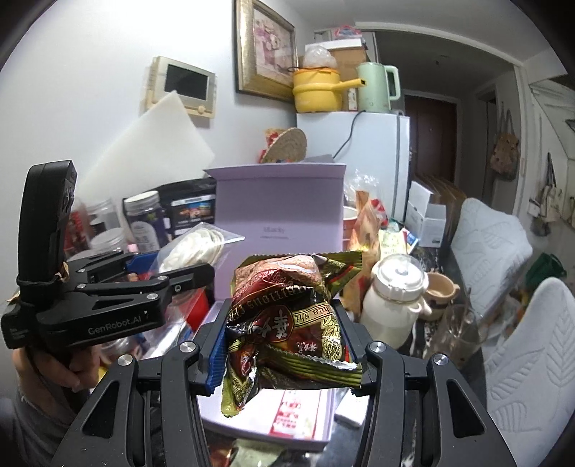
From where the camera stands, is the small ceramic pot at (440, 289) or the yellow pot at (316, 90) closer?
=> small ceramic pot
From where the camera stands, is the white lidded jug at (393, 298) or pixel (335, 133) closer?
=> white lidded jug at (393, 298)
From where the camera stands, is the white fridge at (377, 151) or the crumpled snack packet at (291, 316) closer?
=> crumpled snack packet
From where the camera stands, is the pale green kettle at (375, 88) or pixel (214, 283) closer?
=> pixel (214, 283)
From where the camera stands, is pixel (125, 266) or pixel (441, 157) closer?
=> pixel (125, 266)
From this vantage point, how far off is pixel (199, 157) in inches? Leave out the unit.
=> 21.1
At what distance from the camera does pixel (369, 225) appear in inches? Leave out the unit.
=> 12.3
